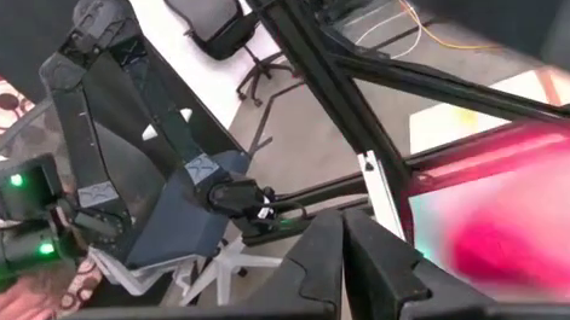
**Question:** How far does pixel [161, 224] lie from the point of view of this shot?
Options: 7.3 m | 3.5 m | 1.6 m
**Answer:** 1.6 m

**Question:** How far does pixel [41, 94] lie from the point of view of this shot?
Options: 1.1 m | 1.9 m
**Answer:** 1.9 m

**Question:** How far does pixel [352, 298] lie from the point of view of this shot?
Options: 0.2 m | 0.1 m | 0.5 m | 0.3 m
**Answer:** 0.1 m

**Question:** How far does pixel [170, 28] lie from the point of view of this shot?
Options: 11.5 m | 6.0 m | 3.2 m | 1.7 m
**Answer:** 3.2 m

